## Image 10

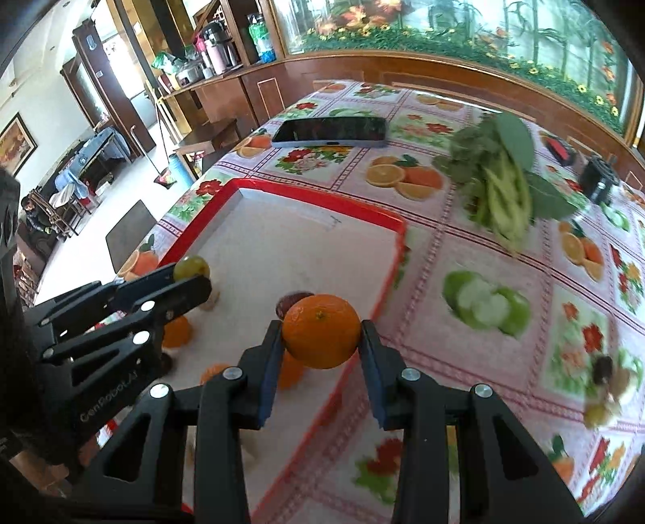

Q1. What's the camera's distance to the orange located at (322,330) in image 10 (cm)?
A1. 10.1 cm

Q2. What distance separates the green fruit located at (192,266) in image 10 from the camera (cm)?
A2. 14.3 cm

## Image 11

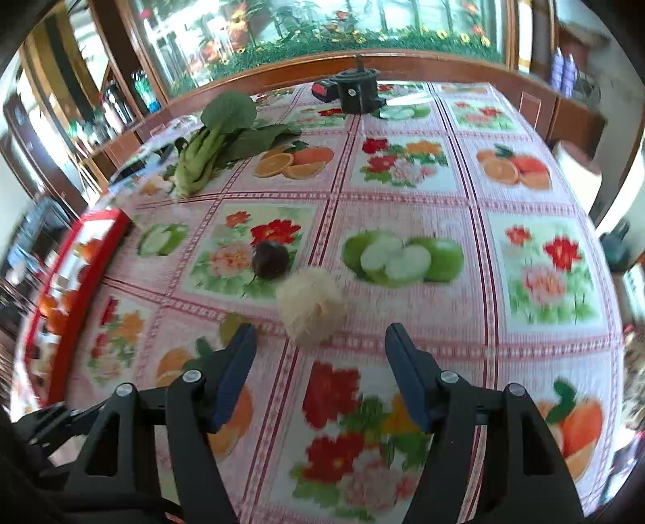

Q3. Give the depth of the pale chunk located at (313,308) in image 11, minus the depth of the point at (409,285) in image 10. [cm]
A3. -5.4 cm

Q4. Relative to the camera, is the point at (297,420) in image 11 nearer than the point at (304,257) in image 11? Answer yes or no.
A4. yes

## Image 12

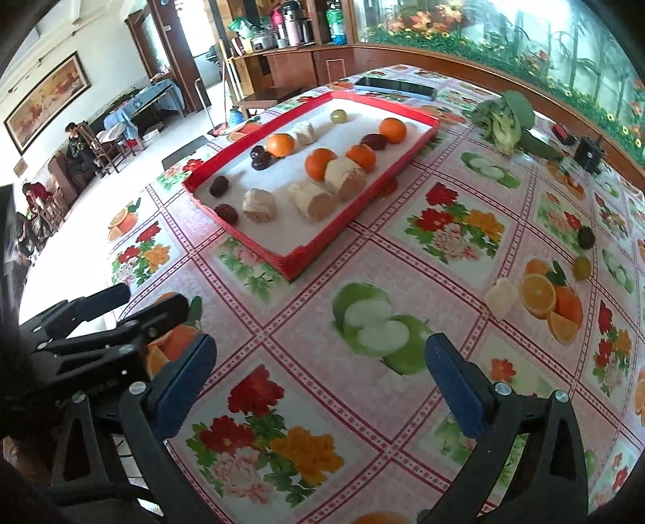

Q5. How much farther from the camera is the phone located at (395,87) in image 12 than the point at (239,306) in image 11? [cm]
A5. 22.2 cm

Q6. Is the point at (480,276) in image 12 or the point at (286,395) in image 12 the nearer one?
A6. the point at (286,395) in image 12

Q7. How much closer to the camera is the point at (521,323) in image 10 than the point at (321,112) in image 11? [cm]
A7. 18.0 cm

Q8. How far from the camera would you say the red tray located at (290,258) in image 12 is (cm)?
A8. 17.5 cm

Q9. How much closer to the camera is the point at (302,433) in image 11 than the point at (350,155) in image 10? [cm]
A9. 17.9 cm

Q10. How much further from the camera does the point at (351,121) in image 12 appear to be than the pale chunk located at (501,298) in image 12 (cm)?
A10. 16.9 cm

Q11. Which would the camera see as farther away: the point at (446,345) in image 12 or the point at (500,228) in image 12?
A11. the point at (500,228) in image 12

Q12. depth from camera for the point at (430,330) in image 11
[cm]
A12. 13.3 cm

